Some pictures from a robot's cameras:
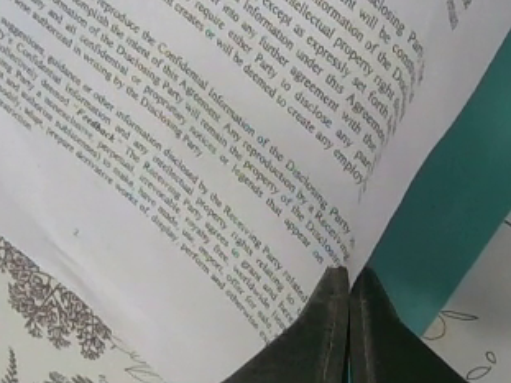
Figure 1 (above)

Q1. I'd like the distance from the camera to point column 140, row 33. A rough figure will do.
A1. 0.20 meters

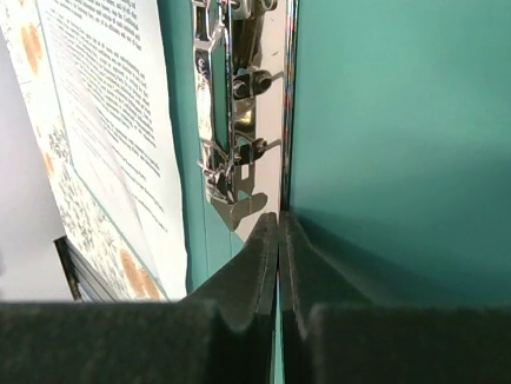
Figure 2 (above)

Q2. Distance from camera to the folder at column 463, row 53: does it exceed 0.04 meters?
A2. yes

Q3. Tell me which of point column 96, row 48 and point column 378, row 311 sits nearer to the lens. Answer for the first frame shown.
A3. point column 378, row 311

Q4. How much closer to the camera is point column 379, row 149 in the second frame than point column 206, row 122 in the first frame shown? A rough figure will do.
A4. 0.10 meters

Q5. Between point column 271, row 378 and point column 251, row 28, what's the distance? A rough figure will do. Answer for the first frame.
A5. 0.12 meters

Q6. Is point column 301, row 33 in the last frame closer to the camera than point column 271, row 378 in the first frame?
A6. no

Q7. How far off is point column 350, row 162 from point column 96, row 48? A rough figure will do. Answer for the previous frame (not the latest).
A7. 0.09 meters

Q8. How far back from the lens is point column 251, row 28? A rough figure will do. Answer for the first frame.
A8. 0.18 meters

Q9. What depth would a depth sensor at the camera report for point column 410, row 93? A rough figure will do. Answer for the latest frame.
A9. 0.09 meters

